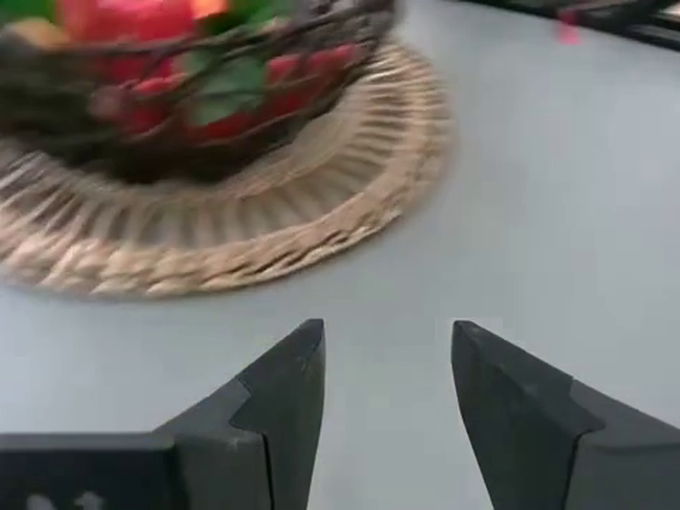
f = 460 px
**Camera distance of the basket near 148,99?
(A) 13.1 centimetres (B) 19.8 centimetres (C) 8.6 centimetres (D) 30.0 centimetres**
B

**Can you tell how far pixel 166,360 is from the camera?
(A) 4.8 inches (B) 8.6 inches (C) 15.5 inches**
B

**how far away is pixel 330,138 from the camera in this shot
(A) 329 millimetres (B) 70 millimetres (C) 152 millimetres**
A

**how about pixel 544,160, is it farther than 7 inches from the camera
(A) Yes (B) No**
A

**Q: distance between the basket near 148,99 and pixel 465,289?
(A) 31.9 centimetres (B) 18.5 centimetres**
B

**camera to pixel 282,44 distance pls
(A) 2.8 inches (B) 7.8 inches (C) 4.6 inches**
B

